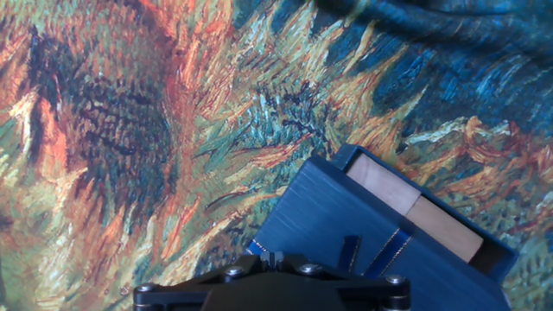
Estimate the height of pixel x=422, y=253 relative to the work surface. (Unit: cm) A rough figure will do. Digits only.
12

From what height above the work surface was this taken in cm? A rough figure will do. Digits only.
36

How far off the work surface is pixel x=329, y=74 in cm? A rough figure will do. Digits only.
0

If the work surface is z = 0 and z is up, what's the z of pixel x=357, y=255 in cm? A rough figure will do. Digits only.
10

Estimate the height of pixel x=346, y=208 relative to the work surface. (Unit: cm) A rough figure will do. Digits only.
10

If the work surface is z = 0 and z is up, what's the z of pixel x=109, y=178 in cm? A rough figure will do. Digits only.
0

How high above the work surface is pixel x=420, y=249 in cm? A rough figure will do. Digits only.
12

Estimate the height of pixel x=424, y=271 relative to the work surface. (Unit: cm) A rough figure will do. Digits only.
12

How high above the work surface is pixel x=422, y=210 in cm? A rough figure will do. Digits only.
6

